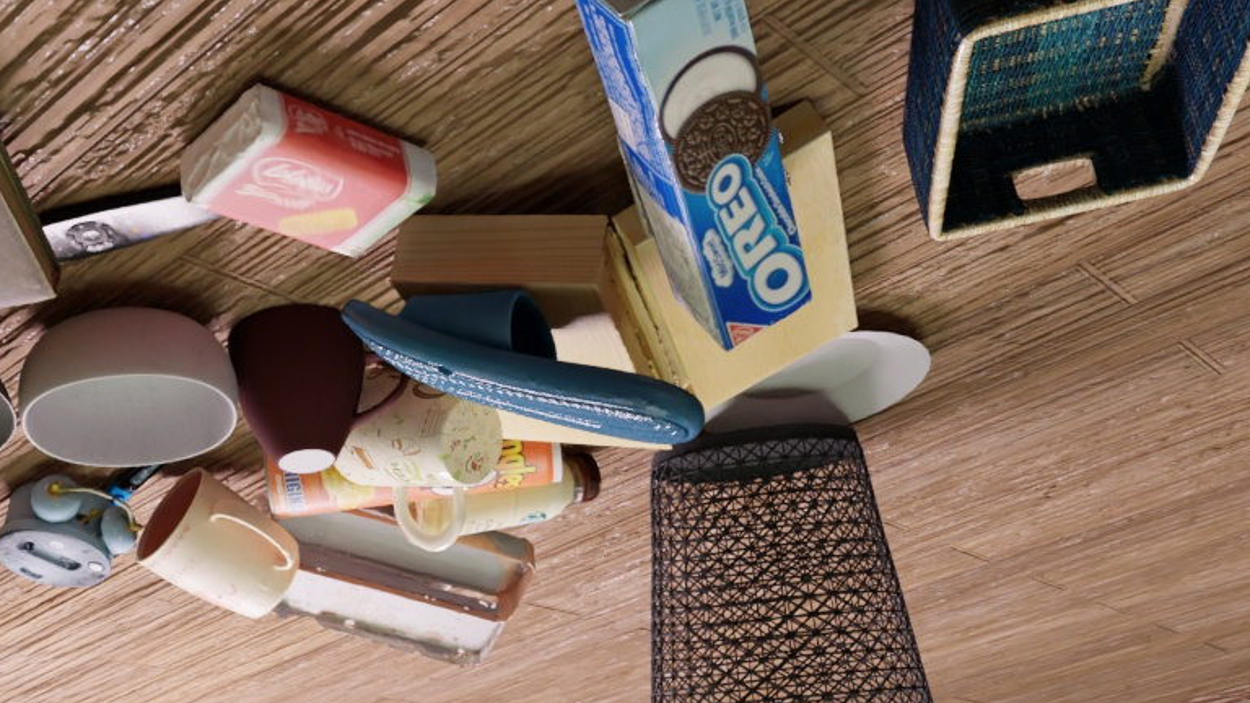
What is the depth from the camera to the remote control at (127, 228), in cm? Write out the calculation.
Opposite edges: (52, 254), (213, 213)
Actual span parallel to the image plane: about 9.0 cm
Span in pixels = sqrt((213 - 52)^2 + (254 - 213)^2) = 166 px
Focal length: about 1490 px
Depth = focal length * actual span / span in pixels = 1490 * 9.0 / 166 = 80.8 cm
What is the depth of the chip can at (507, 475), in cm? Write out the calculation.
Opposite edges: (267, 490), (562, 464)
Actual span parallel to the image plane: about 21.7 cm
Span in pixels = sqrt((562 - 267)^2 + (490 - 464)^2) = 296 px
Depth = focal length * actual span / span in pixels = 1490 * 21.7 / 296 = 109.2 cm
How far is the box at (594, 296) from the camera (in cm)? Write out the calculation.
Opposite edges: (394, 288), (836, 158)
Actual span parallel to the image plane: about 28.3 cm
Span in pixels = sqrt((836 - 394)^2 + (288 - 158)^2) = 461 px
Depth = focal length * actual span / span in pixels = 1490 * 28.3 / 461 = 91.5 cm
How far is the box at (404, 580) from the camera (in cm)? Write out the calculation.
Opposite edges: (279, 524), (533, 571)
Actual span parallel to the image plane: about 21.1 cm
Span in pixels = sqrt((533 - 279)^2 + (571 - 524)^2) = 258 px
Depth = focal length * actual span / span in pixels = 1490 * 21.1 / 258 = 121.9 cm
